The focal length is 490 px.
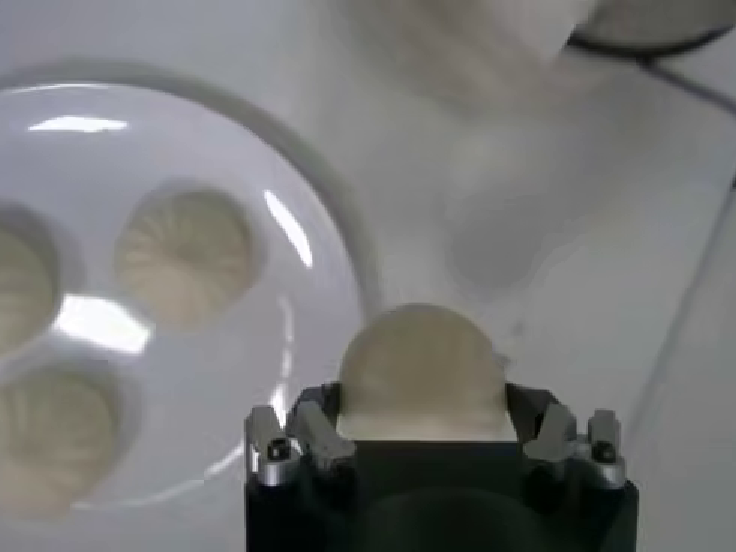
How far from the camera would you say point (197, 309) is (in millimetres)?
372

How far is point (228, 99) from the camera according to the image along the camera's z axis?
37.2cm

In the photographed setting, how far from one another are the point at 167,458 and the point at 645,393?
17.37 inches

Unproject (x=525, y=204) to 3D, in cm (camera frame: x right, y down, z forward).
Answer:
(14.5, -6.5, 44.2)

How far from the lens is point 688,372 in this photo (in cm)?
47.6

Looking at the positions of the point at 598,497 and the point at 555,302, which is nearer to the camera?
the point at 598,497

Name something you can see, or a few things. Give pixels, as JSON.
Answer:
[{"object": "baozi", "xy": [418, 375]}]

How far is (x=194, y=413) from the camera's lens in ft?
1.24

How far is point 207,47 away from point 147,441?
29.2cm

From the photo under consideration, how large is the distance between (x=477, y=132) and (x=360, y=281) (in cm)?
16.6

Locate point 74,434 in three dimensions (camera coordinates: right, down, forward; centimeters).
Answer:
(-19.8, 10.7, 34.4)

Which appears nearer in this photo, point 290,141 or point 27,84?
point 27,84

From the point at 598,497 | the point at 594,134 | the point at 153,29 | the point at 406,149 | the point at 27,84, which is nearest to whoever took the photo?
the point at 598,497

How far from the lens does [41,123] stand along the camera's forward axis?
326 mm

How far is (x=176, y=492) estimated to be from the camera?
0.38m

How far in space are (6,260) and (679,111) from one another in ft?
1.96

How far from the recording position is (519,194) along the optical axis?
0.44 m

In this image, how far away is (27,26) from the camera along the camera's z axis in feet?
1.11
